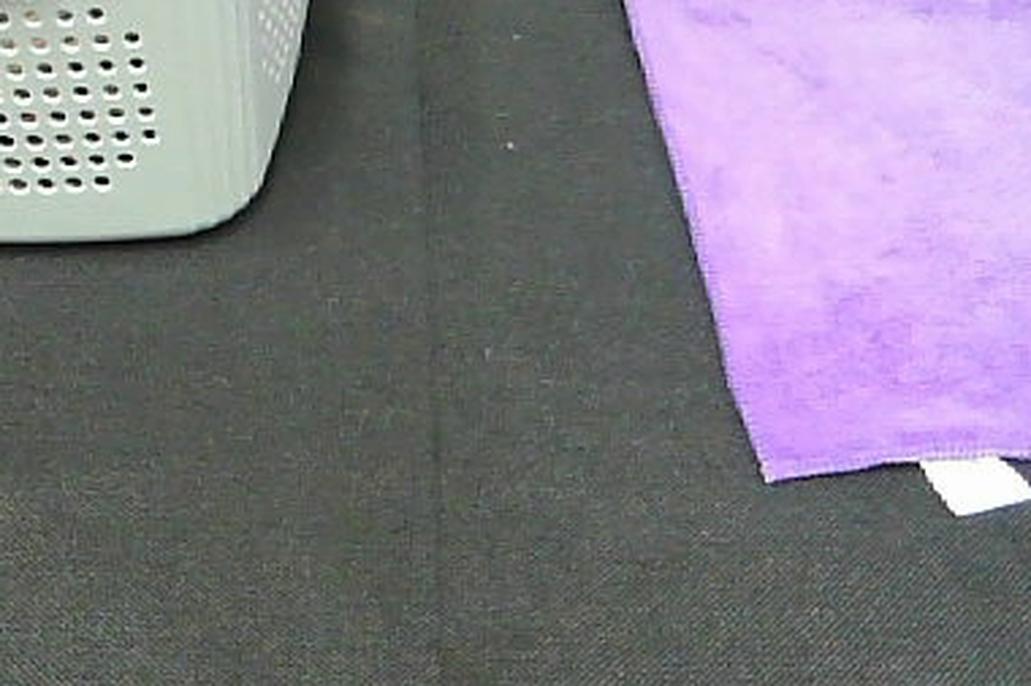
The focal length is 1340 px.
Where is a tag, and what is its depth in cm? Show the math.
Position in the image: (972, 483)
Edges: (933, 490), (1023, 482)
Size in the image = √((1023 - 933)² + (490 - 482)²) = 90 px
Physical size ≈ 2.7 cm
Depth = focal length × physical size / size in the image = 1340 × 2.7 / 90 = 40.2 cm
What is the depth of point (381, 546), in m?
0.381
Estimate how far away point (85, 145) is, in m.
0.421
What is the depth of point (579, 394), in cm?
41.7
